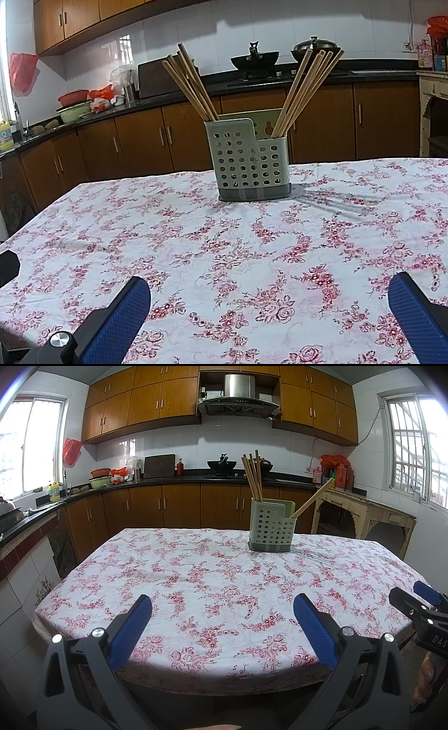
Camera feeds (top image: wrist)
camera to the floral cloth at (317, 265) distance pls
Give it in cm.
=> 30.4 centimetres
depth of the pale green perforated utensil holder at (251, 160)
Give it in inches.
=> 18.3 inches
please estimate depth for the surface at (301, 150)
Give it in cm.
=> 162.5 centimetres
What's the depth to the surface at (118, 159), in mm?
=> 1935 millimetres
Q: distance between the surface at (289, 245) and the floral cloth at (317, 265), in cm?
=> 5.4 centimetres
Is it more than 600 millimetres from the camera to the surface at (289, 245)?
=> no
